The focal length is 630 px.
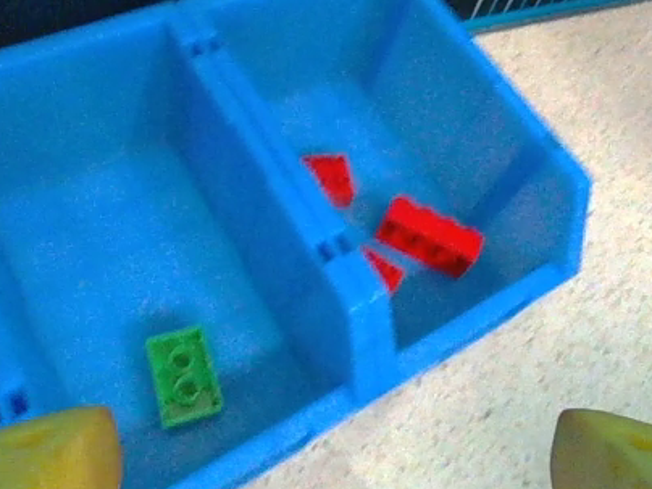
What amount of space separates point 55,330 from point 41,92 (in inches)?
5.30

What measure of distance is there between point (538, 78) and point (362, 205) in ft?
0.708

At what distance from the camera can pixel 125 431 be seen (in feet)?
1.141

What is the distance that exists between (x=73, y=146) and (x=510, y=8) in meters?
0.411

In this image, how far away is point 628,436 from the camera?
0.263 feet

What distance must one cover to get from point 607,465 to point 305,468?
0.304 m

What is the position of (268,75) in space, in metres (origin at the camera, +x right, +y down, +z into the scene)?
(-0.040, -0.118, 0.431)

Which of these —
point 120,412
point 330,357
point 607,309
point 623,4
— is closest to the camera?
point 330,357

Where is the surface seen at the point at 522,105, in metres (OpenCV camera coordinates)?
(0.114, -0.081, 0.360)

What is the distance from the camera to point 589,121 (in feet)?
1.706

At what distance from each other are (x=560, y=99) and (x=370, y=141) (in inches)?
7.20

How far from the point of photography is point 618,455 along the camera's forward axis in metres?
0.075

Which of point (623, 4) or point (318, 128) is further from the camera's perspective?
point (623, 4)

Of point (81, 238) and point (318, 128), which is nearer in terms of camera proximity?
point (81, 238)

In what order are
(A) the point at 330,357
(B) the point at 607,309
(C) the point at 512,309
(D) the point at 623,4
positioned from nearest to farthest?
1. (A) the point at 330,357
2. (C) the point at 512,309
3. (B) the point at 607,309
4. (D) the point at 623,4

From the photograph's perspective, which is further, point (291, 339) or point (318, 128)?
point (318, 128)

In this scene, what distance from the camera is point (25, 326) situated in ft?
1.082

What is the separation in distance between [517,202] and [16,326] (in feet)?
0.940

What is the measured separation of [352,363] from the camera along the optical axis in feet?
1.008

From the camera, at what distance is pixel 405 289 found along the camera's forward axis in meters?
0.417

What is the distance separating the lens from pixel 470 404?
39.5 cm

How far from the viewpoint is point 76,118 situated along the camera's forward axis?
36.8 cm

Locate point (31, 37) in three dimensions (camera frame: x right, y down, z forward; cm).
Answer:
(-18.7, -13.1, 38.9)
